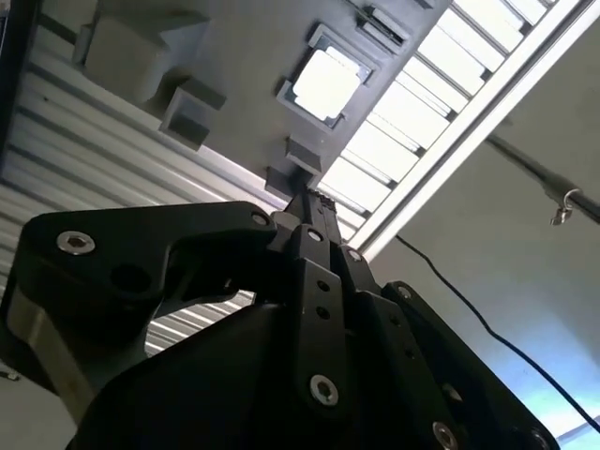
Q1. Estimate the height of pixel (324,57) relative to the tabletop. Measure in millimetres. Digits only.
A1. 21

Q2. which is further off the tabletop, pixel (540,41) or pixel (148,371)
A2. pixel (148,371)

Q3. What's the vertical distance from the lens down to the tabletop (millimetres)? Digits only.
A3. 321

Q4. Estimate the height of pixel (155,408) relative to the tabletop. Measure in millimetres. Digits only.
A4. 288

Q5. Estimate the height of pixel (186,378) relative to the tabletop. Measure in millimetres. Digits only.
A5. 282

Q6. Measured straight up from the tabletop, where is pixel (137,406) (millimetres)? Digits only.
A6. 289

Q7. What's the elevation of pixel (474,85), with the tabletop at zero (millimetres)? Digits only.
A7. 0

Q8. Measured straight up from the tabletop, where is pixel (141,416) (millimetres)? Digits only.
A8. 290

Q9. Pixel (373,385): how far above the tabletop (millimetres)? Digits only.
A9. 274

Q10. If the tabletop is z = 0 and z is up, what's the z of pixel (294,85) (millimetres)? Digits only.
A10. 20

